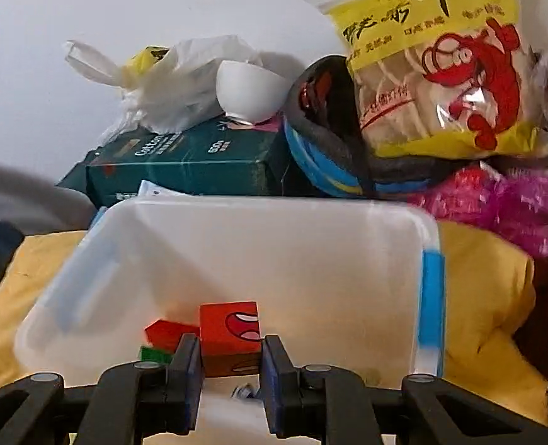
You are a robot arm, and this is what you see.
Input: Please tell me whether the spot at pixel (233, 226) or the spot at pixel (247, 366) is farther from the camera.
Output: spot at pixel (233, 226)
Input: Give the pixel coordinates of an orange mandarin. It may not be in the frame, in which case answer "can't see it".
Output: can't see it
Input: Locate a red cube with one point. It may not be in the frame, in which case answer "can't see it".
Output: (230, 340)
